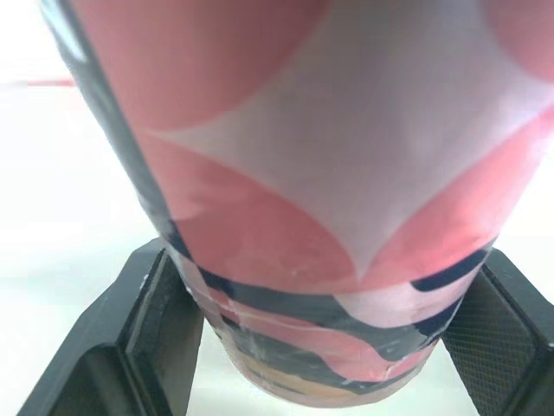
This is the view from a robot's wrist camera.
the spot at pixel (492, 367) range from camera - 66 mm
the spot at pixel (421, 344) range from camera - 66 mm
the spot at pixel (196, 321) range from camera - 77 mm
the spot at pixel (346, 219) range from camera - 47 mm
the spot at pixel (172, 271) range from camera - 69 mm
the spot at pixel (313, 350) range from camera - 59 mm
